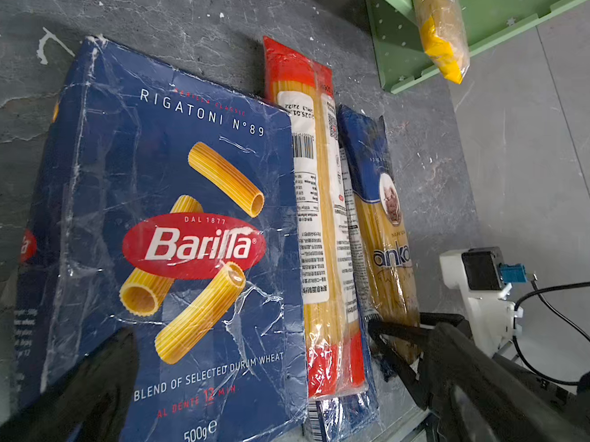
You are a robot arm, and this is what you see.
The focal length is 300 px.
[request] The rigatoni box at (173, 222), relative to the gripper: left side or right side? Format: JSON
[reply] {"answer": "left"}
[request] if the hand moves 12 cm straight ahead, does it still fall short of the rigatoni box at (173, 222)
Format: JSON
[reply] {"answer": false}
